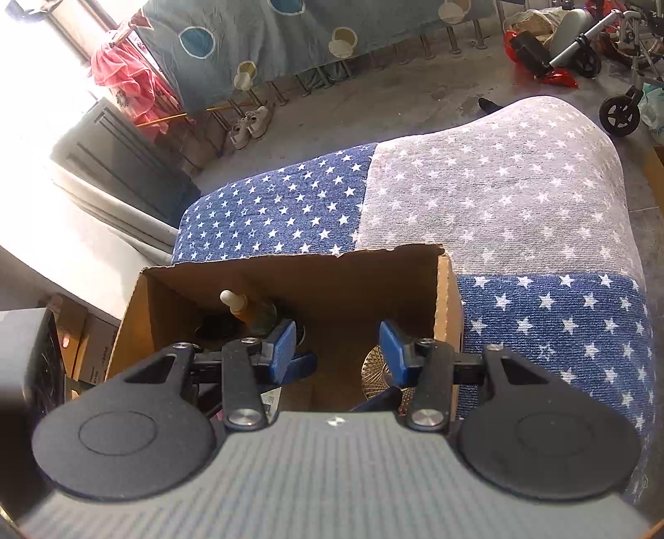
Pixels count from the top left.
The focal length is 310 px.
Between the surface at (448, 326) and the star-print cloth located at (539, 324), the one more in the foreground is the surface at (448, 326).
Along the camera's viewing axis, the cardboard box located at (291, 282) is 9.5 inches out.
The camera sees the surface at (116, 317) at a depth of 38.6 inches.
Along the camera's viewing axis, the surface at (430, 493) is 1.5 inches out.
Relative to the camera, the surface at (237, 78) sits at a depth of 61.9 inches.
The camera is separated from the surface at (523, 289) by 9.2 inches.
